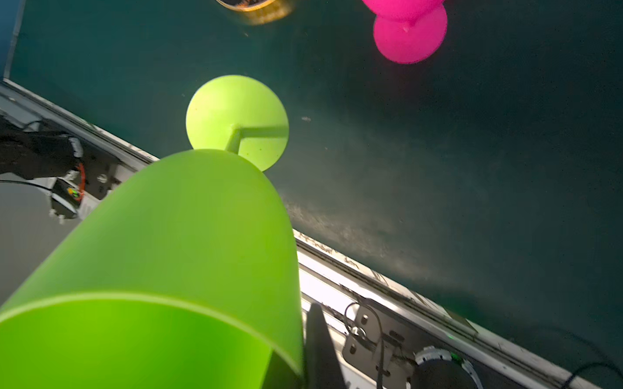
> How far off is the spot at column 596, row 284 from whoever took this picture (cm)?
29.1
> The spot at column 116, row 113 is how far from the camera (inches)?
17.7
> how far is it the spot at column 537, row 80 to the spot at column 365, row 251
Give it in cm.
23.4
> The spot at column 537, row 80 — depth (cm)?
28.2
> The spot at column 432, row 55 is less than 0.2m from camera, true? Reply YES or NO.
NO.
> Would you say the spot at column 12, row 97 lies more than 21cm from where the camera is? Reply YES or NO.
YES.
